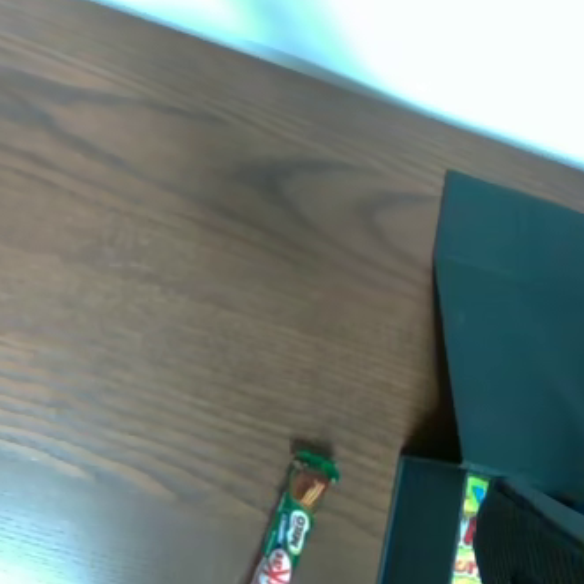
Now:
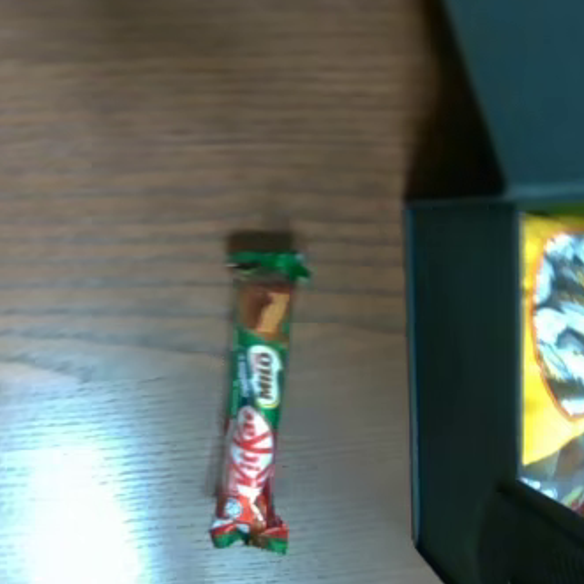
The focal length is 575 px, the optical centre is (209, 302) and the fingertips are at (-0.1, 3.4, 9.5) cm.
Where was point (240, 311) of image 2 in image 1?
[292, 487]
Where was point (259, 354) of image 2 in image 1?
[298, 516]
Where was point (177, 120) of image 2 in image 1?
[288, 364]
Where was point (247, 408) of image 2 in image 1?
[280, 550]
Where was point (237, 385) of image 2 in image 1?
[275, 534]
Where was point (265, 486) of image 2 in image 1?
out of view
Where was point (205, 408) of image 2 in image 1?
[245, 546]
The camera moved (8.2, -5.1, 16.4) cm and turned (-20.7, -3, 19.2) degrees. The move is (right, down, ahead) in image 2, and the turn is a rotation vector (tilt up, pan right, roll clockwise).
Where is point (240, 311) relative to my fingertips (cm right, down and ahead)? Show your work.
Same point in image 1: (292, 487)
Lens distortion: small
With the camera's turn undone = (292, 487) rotated by (20.7, 3, -19.2) degrees = (340, 237)
Parallax in x = 340 - 240 = 100 px
Pixels from centre = 340 - 209 = 131 px
Depth = (focal length · move right - pixels from centre · move ahead) / parallax = (575 · 8.2 - 131 · 16.4) / 100 = (4715 - 2148.4) / 100 = 2566.6 / 100 = 25.7 cm
Right of the camera = (x - centre x) · depth / focal length = (240 - 209) · 25.7 / 575 = 1.4 cm
Down from the camera = (y - centre y) · depth / focal length = (311 - 302) · 25.7 / 575 = 0.4 cm
From the fingertips = (right, down, depth) - fingertips = (1.4, 0.4, 25.7) - (-0.1, 3.4, 9.5) = (1.5, -3.0, 16.2) cm
Is that point where the fingertips would close? no
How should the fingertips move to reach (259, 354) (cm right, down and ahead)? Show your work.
Same point in image 1: (298, 516)
Lens distortion: small
With the camera's turn undone = (298, 516) rotated by (20.7, 3, -19.2) degrees = (352, 260)
Parallax in y = 260 - 354 = -94 px
Pixels from centre = 260 - 302 = -42 px
Depth = (focal length · move down - pixels from centre · move ahead) / parallax = (575 · (-5.1) - (-42) · 16.4) / (-94) = (-2932.5 - (-688.8)) / (-94) = -2243.7 / (-94) = 23.9 cm
Right of the camera = (x - centre x) · depth / focal length = (259 - 209) · 23.9 / 575 = 2.1 cm
Down from the camera = (y - centre y) · depth / focal length = (354 - 302) · 23.9 / 575 = 2.2 cm
From the fingertips = (right, down, depth) - fingertips = (2.1, 2.2, 23.9) - (-0.1, 3.4, 9.5) = (2.2, -1.2, 14.4) cm
Is that point where the fingertips would close? no
